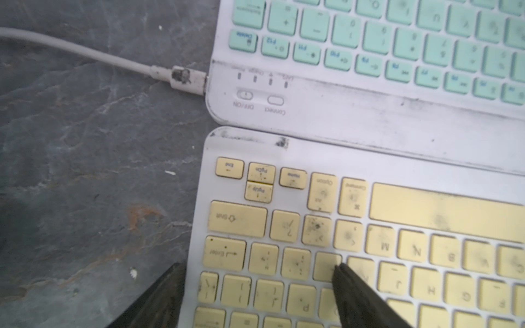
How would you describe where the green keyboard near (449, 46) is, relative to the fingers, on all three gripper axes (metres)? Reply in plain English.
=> The displacement from the fingertips to the green keyboard near (449, 46) in the end-effector frame is 0.100m to the right, 0.097m up and 0.051m forward.
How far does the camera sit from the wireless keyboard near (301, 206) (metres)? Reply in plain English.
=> In camera coordinates, the wireless keyboard near (301, 206) has a depth of 0.094m.
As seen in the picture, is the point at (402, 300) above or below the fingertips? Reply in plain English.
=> In the picture, the point at (402, 300) is below the fingertips.
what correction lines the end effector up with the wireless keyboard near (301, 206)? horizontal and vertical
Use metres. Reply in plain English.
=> The horizontal and vertical correction to target the wireless keyboard near (301, 206) is 0.021m to the right and 0.028m up.
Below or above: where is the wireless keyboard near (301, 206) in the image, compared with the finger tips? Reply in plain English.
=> The wireless keyboard near (301, 206) appears above the finger tips in the image.
